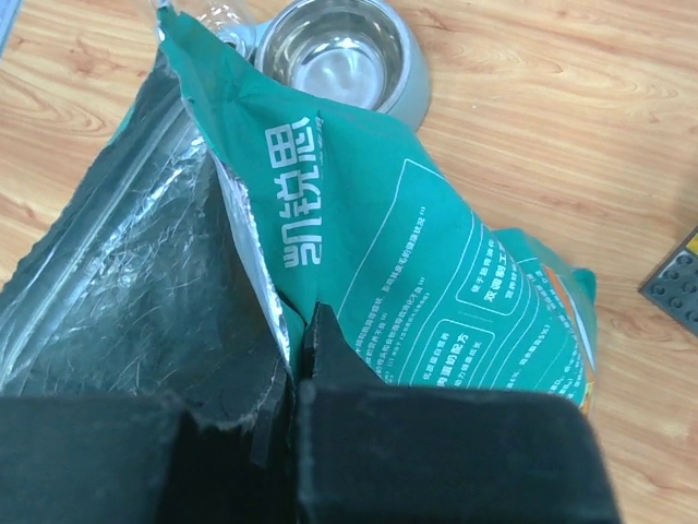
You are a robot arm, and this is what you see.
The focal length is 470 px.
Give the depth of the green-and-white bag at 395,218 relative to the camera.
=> about 15.7 cm
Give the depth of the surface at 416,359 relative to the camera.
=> about 17.2 cm
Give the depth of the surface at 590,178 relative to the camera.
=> about 41.6 cm
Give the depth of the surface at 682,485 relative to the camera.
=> about 38.7 cm
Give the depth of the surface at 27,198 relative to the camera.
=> about 47.8 cm
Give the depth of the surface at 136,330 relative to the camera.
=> about 12.9 cm
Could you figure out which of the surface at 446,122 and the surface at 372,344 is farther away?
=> the surface at 446,122
